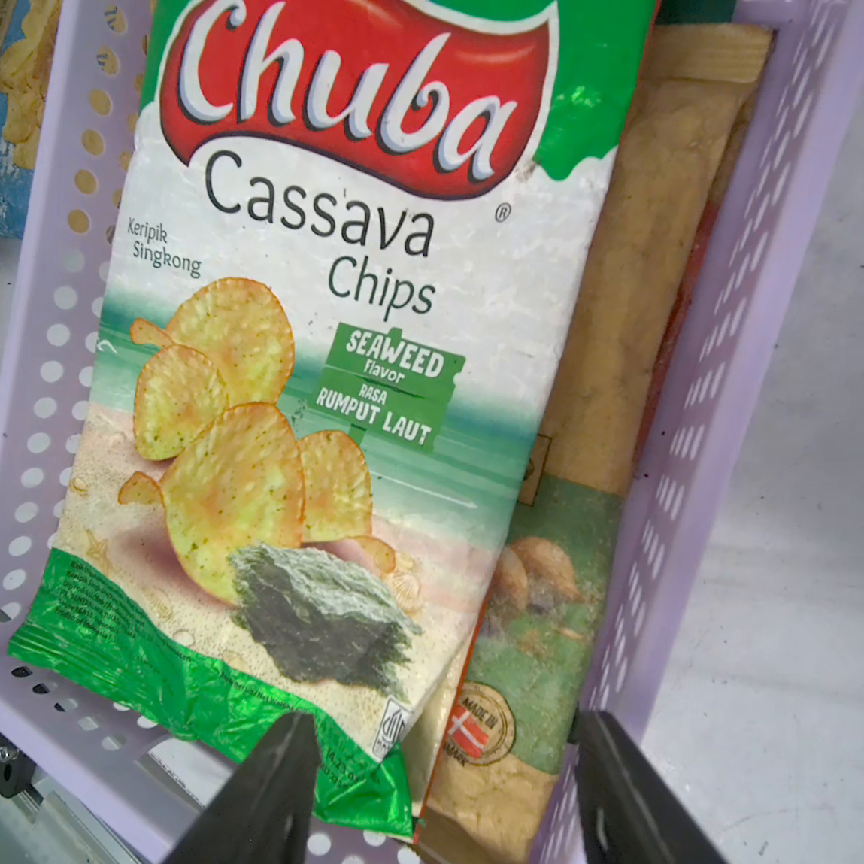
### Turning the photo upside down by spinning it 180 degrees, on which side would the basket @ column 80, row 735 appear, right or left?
right

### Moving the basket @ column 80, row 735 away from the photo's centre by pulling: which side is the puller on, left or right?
left

